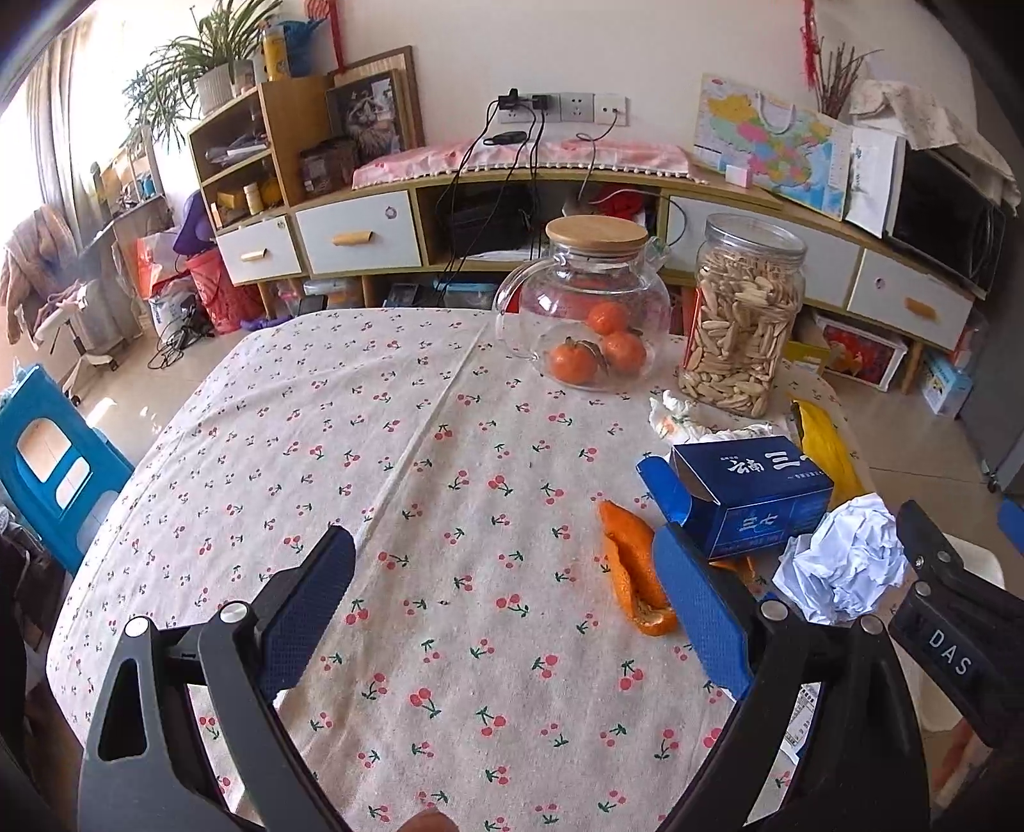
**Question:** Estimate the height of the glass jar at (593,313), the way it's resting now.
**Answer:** About 12.4 cm

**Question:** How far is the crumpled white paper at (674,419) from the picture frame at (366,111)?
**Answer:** About 121.1 cm

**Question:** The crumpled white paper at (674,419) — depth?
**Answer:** About 26.8 cm

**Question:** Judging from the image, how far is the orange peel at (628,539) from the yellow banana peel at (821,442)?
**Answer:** About 18.9 cm

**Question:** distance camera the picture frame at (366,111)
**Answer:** About 84.5 cm

